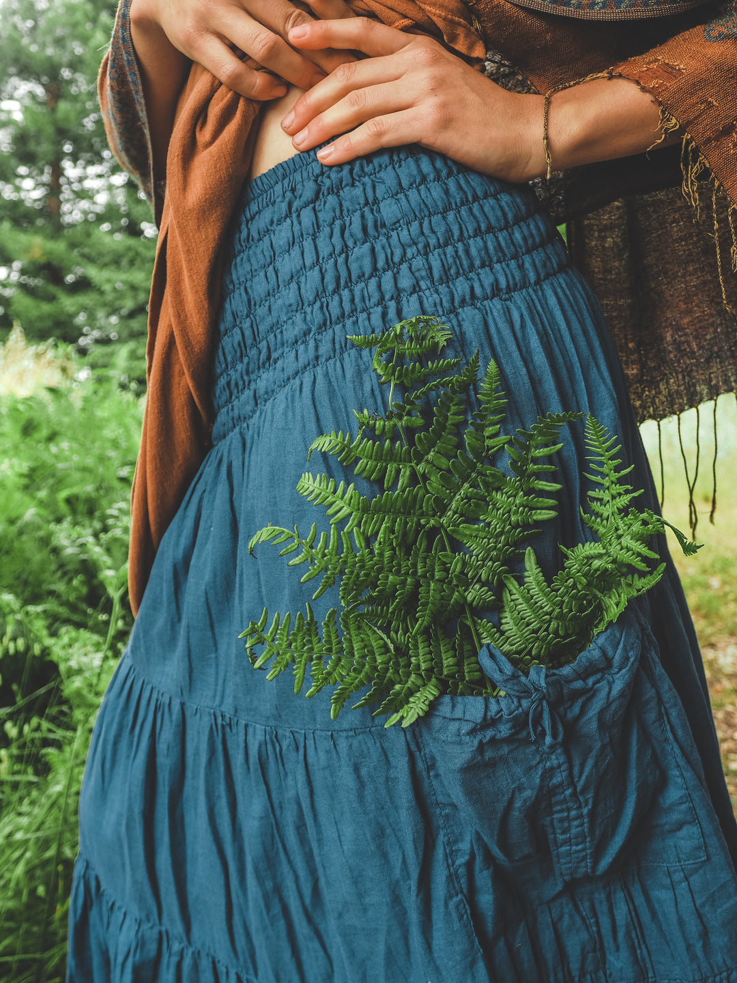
Operator: checking depth order, the surface at (216, 336) or the skirt pocket near (569, 765) nearer the camera?
[A] the surface at (216, 336)
[B] the skirt pocket near (569, 765)
Robot: B
Operator: In this picture, how far from the camera is the thin gold bracelet near (545, 132)?
[A] 0.563 m
[B] 0.944 m
[C] 0.336 m
[D] 1.583 m
Robot: A
Operator: Can you see whether the surface at (723, 300) or the surface at (296, 792) is farther from the camera?
[A] the surface at (296, 792)
[B] the surface at (723, 300)
Robot: B
Operator: Of the bunch of fern near (449, 540) and the surface at (648, 277), which has the smaller depth?
[A] the surface at (648, 277)
[B] the bunch of fern near (449, 540)
Robot: B
Operator: Please compute the straight-line distance between the skirt pocket near (569, 765) and the thin gold bracelet near (545, 132).
[A] 0.071 m
[B] 0.131 m
[C] 0.239 m
[D] 0.438 m
Robot: D
